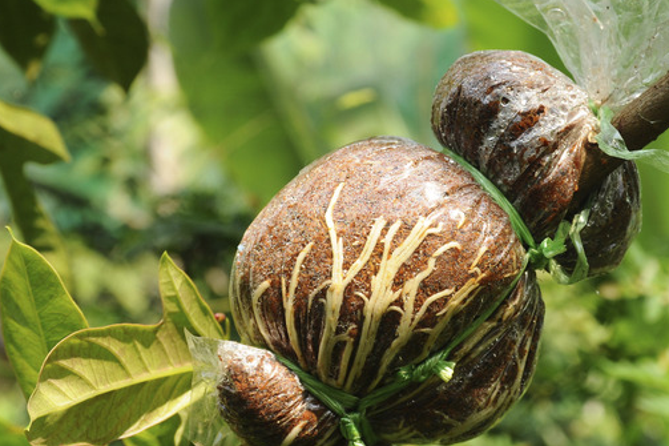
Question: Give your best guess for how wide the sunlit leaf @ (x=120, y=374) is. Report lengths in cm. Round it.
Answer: Around 3 cm

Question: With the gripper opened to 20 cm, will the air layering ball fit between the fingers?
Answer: Yep

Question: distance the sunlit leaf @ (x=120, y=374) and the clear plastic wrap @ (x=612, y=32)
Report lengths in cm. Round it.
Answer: Around 17 cm

